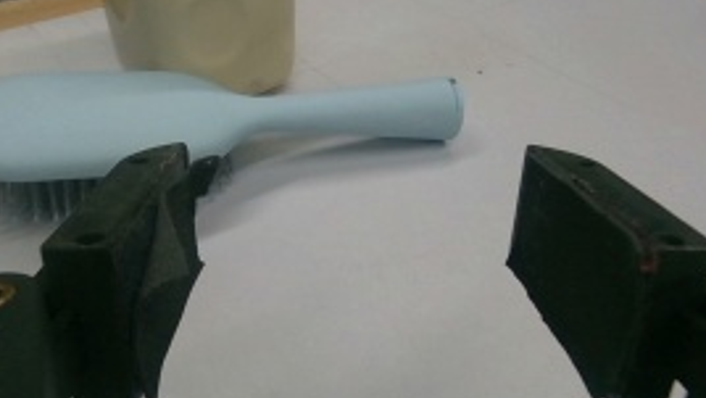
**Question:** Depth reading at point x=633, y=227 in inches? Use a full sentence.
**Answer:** In camera coordinates, point x=633, y=227 has a depth of 3.2 inches.

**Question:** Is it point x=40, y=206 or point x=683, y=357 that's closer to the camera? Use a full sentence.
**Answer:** Comparing how far point x=40, y=206 and point x=683, y=357 are from the camera, the nearer is point x=683, y=357.

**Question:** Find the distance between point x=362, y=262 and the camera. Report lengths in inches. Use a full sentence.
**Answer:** Looking through the camera, point x=362, y=262 is about 9.1 inches away.

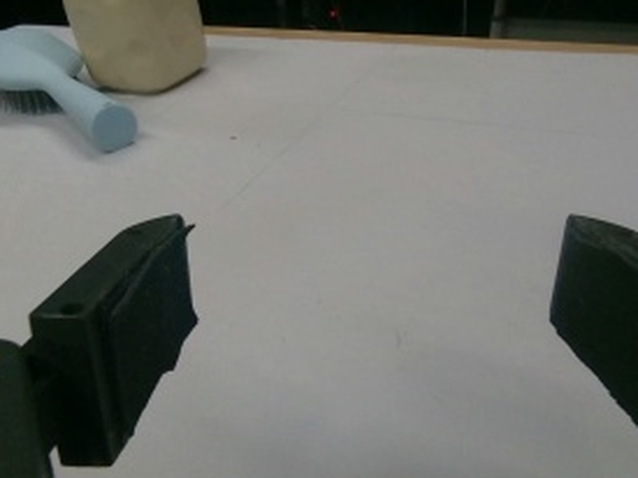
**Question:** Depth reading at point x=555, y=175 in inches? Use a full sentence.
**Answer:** In camera coordinates, point x=555, y=175 has a depth of 10.0 inches.

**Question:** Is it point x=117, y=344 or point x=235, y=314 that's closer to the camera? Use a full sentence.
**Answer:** Comparing how far point x=117, y=344 and point x=235, y=314 are from the camera, the nearer is point x=117, y=344.

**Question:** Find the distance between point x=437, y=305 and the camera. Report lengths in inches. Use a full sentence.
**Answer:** Looking through the camera, point x=437, y=305 is about 7.5 inches away.

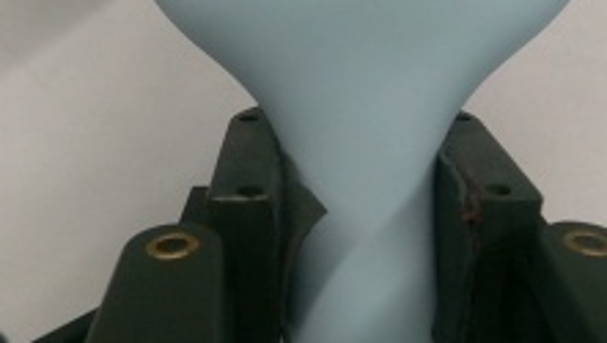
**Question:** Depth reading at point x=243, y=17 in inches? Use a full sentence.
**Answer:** In camera coordinates, point x=243, y=17 has a depth of 3.0 inches.

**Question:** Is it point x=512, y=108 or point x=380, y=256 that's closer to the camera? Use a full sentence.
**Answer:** Comparing how far point x=512, y=108 and point x=380, y=256 are from the camera, the nearer is point x=380, y=256.

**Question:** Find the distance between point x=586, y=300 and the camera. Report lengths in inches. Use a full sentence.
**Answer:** Looking through the camera, point x=586, y=300 is about 2.4 inches away.

